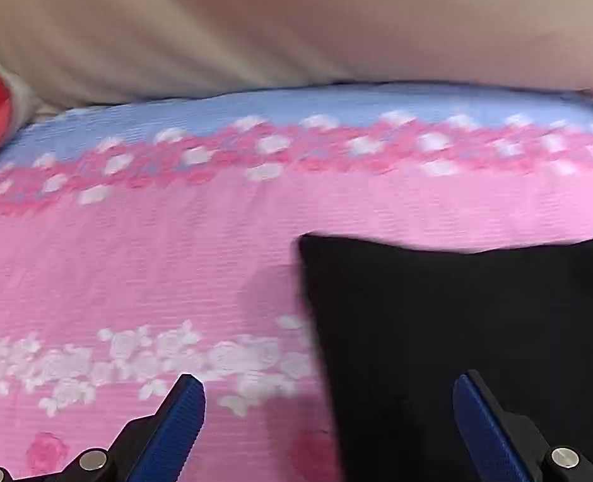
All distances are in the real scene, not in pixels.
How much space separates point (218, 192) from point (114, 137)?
0.222 m

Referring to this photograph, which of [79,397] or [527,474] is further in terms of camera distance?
[79,397]

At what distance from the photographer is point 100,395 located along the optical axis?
0.239 meters

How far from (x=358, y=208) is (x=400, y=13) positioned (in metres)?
0.246

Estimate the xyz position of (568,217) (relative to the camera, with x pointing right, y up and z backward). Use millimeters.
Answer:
(298, 33, -357)

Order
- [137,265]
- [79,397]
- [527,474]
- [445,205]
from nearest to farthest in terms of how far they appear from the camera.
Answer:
[527,474], [79,397], [137,265], [445,205]

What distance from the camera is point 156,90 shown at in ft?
1.707

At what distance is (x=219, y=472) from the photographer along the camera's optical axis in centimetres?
20.3

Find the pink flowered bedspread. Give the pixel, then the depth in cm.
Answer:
(76, 284), 31.1 cm

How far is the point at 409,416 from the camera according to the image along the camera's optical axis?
0.211 metres

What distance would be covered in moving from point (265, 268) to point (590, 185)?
42.6cm

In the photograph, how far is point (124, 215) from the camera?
37.3 centimetres

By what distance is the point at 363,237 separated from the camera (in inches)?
13.35

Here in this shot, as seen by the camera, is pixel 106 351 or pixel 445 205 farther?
pixel 445 205

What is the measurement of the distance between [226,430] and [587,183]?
50.5 centimetres

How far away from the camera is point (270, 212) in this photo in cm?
36.4

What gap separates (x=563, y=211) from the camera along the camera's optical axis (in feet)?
1.198

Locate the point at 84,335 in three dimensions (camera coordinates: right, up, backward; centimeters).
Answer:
(-17.1, -7.1, -27.3)
